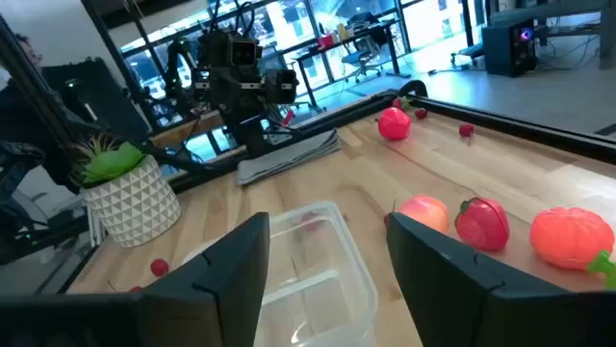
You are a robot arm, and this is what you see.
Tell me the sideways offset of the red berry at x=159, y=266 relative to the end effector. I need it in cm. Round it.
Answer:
22 to the left
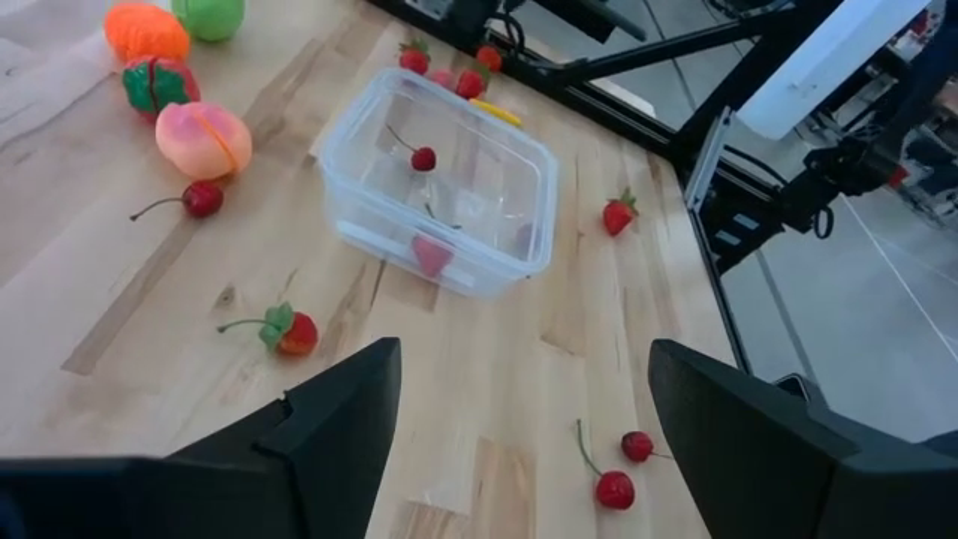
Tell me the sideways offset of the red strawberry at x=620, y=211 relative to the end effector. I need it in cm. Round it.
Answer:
14 to the right
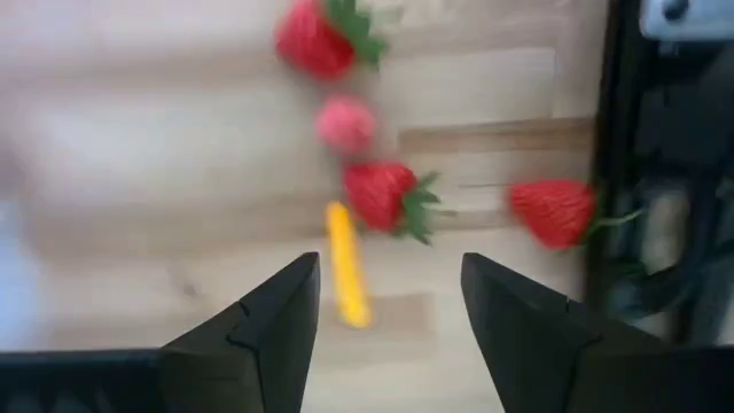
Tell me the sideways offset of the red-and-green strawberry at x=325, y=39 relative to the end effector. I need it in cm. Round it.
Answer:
3 to the left
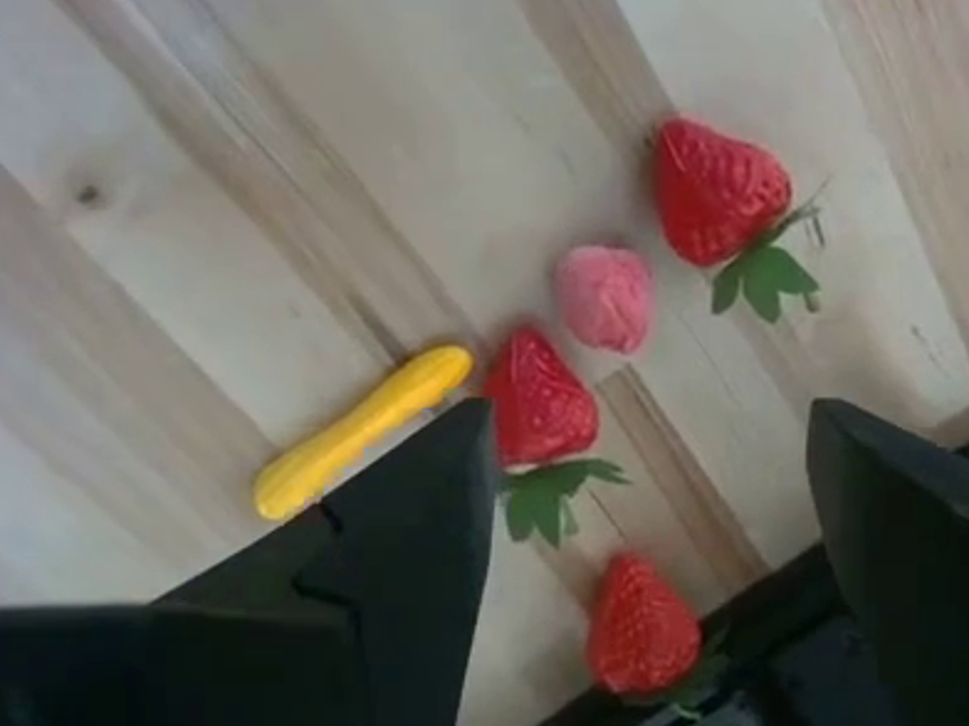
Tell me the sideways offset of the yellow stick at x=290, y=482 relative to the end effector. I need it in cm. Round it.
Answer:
9 to the left
